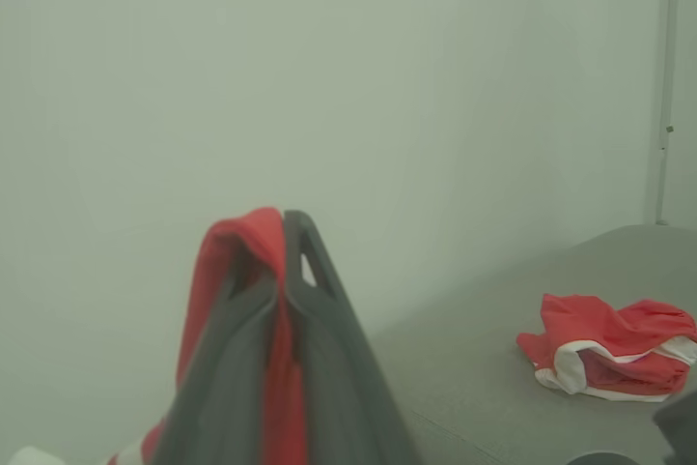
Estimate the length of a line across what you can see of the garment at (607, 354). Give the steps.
True size: about 10.2 cm
Opposite edges: (605, 398), (611, 306)
Apparent size = sqrt((611 - 605)^2 + (398 - 306)^2) = 92 px
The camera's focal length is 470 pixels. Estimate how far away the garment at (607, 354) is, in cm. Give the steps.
Distance = focal length * true size / apparent size = 470 * 10.2 / 92 = 52.1 cm
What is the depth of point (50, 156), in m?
0.56
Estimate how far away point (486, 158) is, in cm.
102.9
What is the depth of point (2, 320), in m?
0.56
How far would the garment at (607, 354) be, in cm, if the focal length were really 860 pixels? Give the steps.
Distance = focal length * true size / apparent size = 860 * 10.2 / 92 = 95.3 cm
